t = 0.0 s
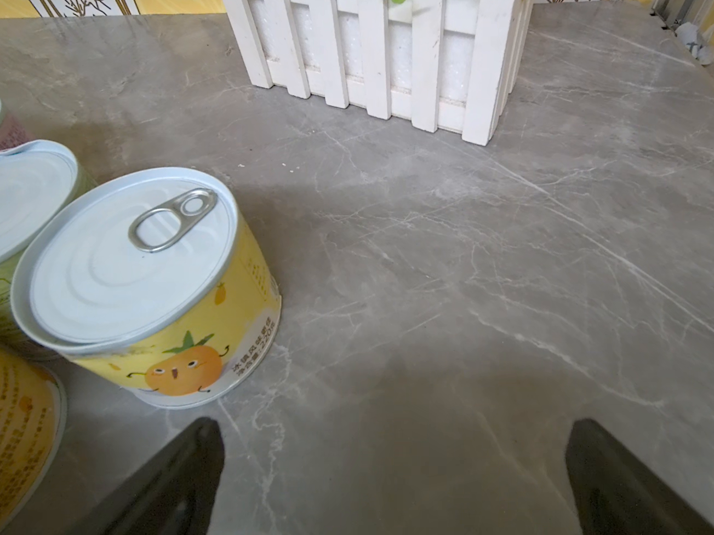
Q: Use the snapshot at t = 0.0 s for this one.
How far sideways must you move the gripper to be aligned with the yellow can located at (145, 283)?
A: left: 0.087 m
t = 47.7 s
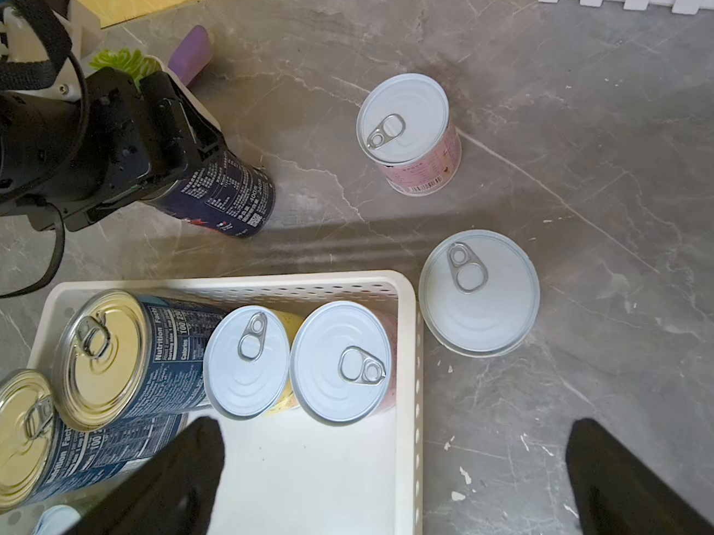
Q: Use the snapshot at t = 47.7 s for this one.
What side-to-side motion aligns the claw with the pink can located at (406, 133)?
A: right: 0.013 m
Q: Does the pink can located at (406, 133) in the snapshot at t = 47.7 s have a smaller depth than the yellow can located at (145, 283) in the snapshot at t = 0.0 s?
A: no
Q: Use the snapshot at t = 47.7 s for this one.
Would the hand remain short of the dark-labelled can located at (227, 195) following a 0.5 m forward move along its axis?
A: no
